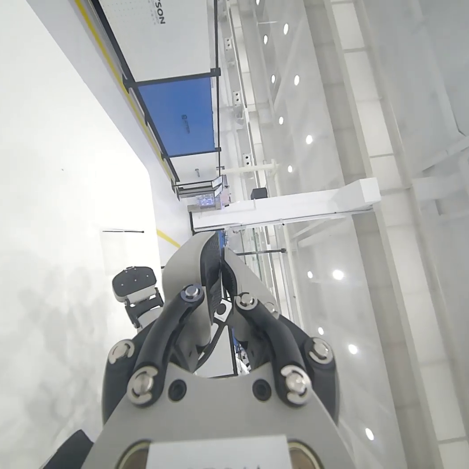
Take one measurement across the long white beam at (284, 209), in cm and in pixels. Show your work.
Actual span ≈ 289.9 cm
Endpoints: (193, 226), (379, 193)
Apparent span = √((379 - 193)² + (226 - 193)²) = 189 px
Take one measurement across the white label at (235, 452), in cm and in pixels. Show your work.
Actual span ≈ 3.3 cm
Endpoints: (149, 452), (288, 452)
Apparent span = 288 - 149 = 139 px
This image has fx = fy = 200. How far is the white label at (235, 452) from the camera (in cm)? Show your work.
Depth = focal length · actual span / apparent span = 200 · 3.3 / 139 = 4.7 cm
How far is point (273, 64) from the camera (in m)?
4.31
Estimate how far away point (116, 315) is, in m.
0.39
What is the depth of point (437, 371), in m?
2.12
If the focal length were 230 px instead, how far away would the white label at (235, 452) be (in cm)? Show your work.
Depth = focal length · actual span / apparent span = 230 · 3.3 / 139 = 5.5 cm
